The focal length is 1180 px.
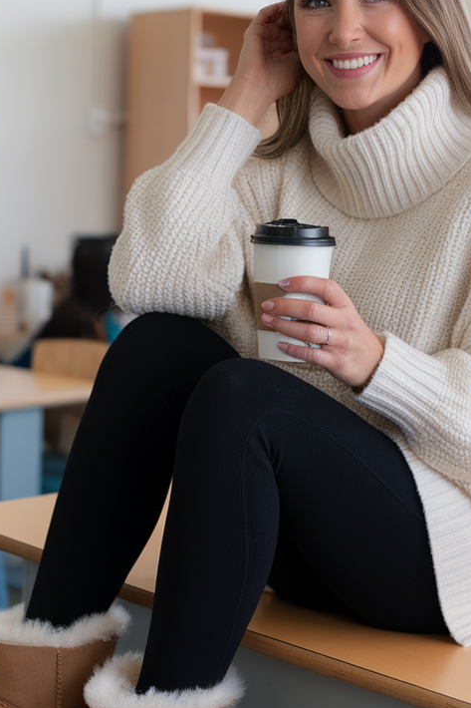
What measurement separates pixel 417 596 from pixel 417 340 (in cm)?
28

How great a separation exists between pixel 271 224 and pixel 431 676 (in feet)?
1.45

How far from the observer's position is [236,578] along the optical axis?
1.07 metres

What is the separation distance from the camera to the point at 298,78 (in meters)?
1.52

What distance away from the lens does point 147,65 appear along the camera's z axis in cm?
470

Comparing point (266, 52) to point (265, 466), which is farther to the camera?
point (266, 52)

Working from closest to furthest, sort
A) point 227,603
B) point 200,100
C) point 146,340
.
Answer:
point 227,603
point 146,340
point 200,100

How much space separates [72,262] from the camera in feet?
13.4

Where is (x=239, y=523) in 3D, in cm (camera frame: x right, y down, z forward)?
(0, 15, 107)

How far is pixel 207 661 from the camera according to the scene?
1.08m

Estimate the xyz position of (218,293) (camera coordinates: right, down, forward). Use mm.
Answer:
(-20, -70, 1377)

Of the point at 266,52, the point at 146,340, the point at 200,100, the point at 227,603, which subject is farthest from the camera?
the point at 200,100

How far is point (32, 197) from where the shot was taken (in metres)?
4.60

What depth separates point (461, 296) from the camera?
1.27 metres

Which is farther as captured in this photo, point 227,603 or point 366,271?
point 366,271

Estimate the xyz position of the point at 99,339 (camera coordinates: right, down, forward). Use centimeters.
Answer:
(-42, -5, 366)

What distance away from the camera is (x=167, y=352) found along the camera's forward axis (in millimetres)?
1251

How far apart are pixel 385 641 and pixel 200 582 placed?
22cm

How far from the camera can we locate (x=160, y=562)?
43.3 inches

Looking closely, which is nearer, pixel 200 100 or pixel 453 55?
pixel 453 55

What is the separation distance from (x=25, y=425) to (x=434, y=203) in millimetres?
1872

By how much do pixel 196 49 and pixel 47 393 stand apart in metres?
2.01

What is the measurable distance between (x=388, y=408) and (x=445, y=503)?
0.39 ft
